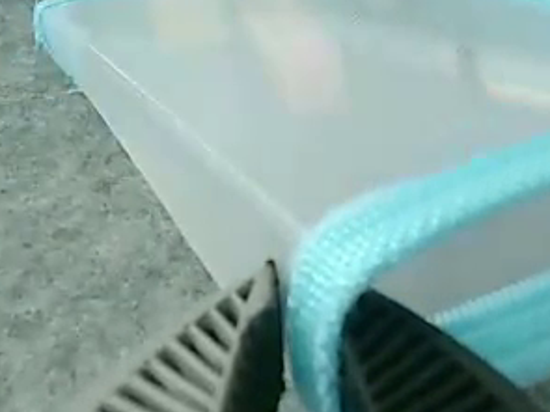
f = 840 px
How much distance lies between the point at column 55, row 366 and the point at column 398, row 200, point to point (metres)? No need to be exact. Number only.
0.12
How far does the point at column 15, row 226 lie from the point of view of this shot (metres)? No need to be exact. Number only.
0.23
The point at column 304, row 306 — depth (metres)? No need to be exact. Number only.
0.12
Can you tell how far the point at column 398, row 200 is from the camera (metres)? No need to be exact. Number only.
0.12
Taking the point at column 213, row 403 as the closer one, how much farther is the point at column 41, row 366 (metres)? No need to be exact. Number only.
0.11
